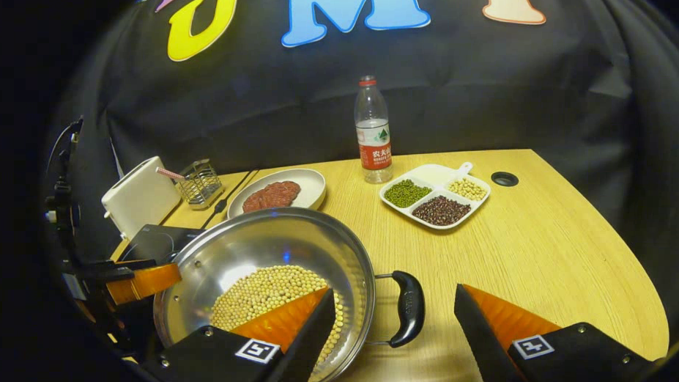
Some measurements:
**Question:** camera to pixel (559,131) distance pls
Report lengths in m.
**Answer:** ~0.39 m.

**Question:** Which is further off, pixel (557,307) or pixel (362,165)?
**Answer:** Pixel (362,165).

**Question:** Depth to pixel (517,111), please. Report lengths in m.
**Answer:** ~0.41 m.

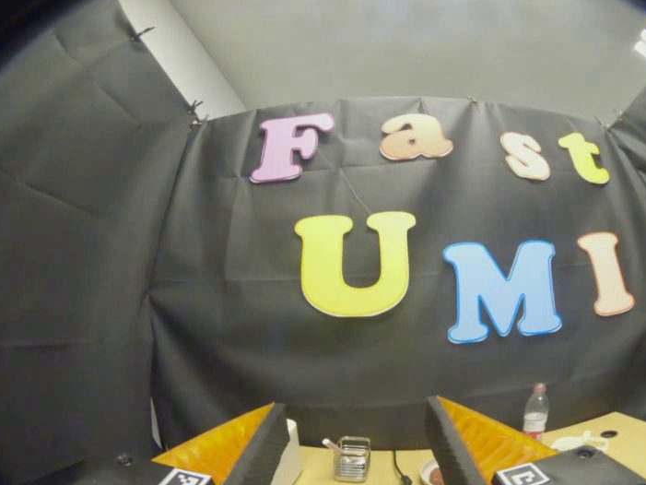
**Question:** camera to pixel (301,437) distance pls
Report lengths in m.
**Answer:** ~0.67 m.

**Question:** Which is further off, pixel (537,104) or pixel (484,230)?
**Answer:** Pixel (537,104).

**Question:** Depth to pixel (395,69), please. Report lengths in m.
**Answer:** ~2.04 m.

